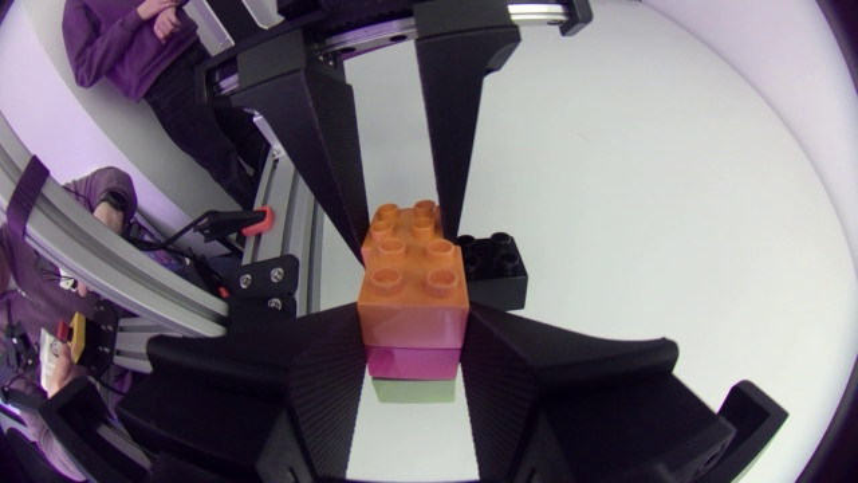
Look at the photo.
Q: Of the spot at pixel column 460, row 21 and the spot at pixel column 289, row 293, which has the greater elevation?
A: the spot at pixel column 460, row 21
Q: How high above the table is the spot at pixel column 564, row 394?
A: ~19.3cm
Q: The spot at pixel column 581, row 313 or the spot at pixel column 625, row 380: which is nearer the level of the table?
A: the spot at pixel column 581, row 313
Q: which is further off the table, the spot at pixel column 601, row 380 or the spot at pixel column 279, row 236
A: the spot at pixel column 601, row 380
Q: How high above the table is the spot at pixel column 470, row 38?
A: ~20.8cm
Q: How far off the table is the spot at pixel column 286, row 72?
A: ~21.1cm
